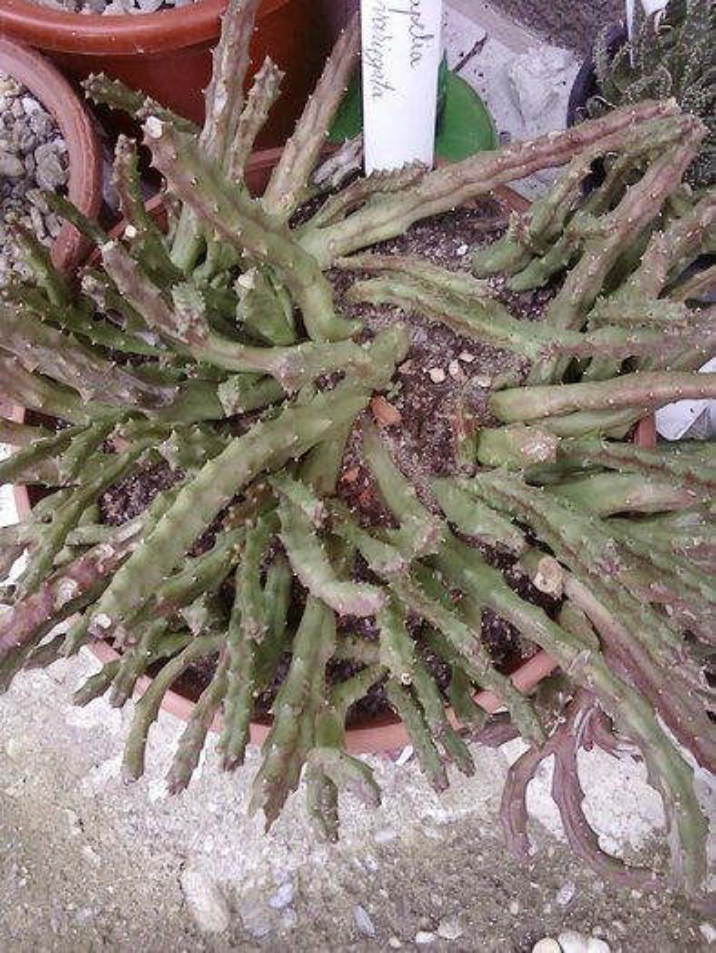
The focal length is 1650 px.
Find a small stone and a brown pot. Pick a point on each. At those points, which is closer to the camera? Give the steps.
Small stone: at (206, 903), depth ≈ 67.9 cm
Brown pot: at (369, 727), depth ≈ 57.8 cm
Compare the depths: 57.8 < 67.9
Closer: brown pot
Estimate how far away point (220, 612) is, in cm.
56.3
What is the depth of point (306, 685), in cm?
53.0
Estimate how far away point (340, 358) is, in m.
0.534
